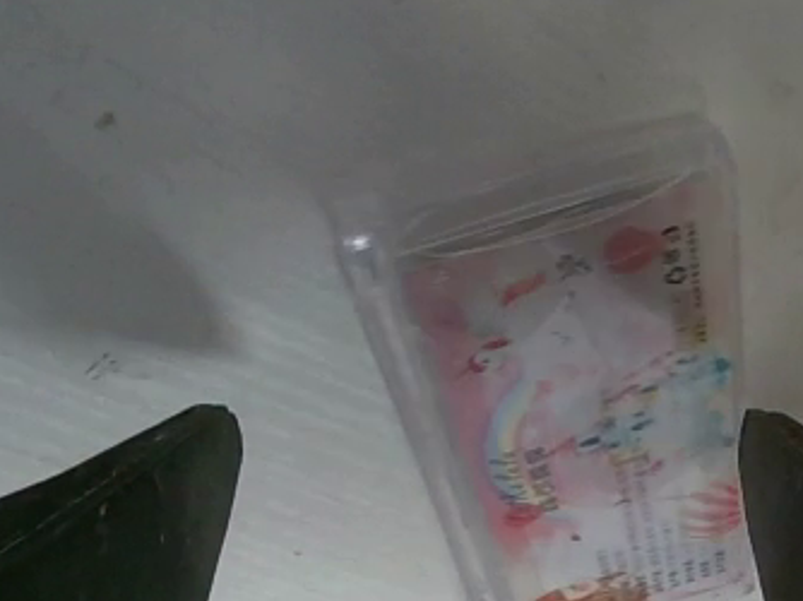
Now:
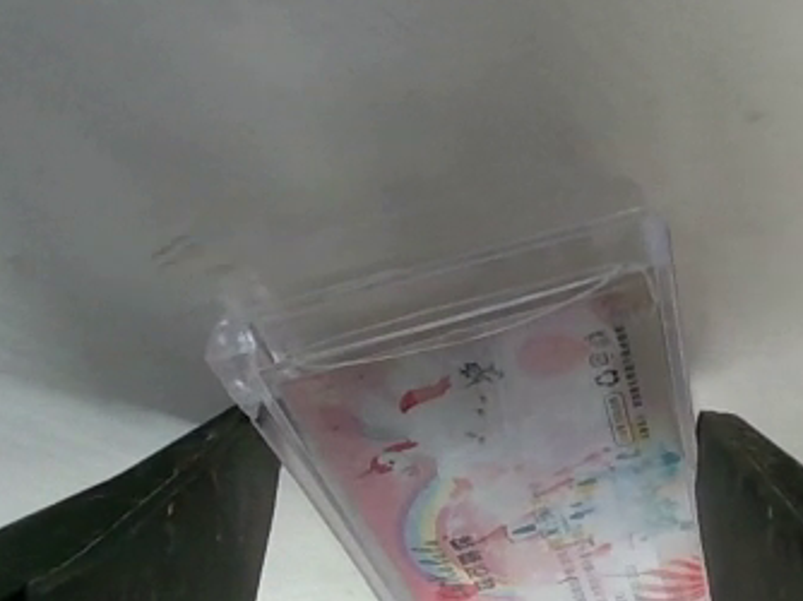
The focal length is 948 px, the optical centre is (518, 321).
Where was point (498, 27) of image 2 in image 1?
[319, 171]
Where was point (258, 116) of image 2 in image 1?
[150, 258]
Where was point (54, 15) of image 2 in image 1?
out of view
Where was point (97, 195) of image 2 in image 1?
[36, 331]
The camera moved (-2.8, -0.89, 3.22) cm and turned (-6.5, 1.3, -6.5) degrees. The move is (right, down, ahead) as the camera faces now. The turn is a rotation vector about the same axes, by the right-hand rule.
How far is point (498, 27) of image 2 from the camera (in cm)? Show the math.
Same point in image 1: (319, 171)
Lens distortion: small
With the camera's turn undone = (319, 171) rotated by (6.5, -1.3, 6.5) degrees = (316, 34)
Parallax in x = 316 - 498 = -182 px
Pixels from centre = 316 - 518 = -202 px
Depth = (focal length * move right - pixels from centre * move ahead) / parallax = (948 * (-2.8) - (-202) * 3.22) / (-182) = (-2654.4 - (-650.44)) / (-182) = -2003.96 / (-182) = 11.0 cm
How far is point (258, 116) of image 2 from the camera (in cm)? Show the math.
Same point in image 1: (150, 258)
Lens distortion: small
With the camera's turn undone = (150, 258) rotated by (6.5, -1.3, 6.5) degrees = (135, 104)
Parallax in x = 135 - 258 = -123 px
Pixels from centre = 135 - 518 = -383 px
Depth = (focal length * move right - pixels from centre * move ahead) / parallax = (948 * (-2.8) - (-383) * 3.22) / (-123) = (-2654.4 - (-1233.26)) / (-123) = -1421.14 / (-123) = 11.6 cm
